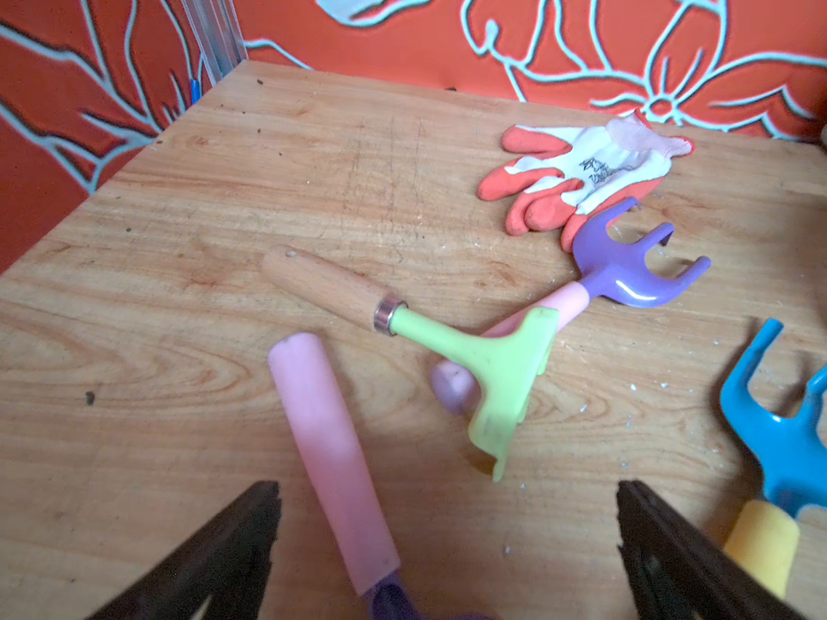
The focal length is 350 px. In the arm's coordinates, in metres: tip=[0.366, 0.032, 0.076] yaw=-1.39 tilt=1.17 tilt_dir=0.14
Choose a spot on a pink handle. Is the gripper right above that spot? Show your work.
Pink handle: at (309, 390)
Going straight down, the gripper lands at: (431, 534)
Gap right in the picture ≈ -0.055 m
Gap up in the picture ≈ 0.046 m
Picture right, in the arm's axes = (cos(yaw), sin(yaw)) = (cos(-1.39), sin(-1.39)) = (0.180, -0.984)
Picture up, in the arm's axes = (-sin(yaw), cos(yaw)) = (0.984, 0.180)
Move = gap right × picture right + gap up × picture up = -0.055 × (0.180, -0.984) + 0.046 × (0.984, 0.180) = (0.035, 0.062) m
Goal = tip + move = (0.366, 0.032) + (0.035, 0.062) = (0.401, 0.094) m
Distance to move = √(0.035² + 0.062²) = 0.071 m
Lined up (within 0.02 m)? 0.071 ≥ 0.02, so no
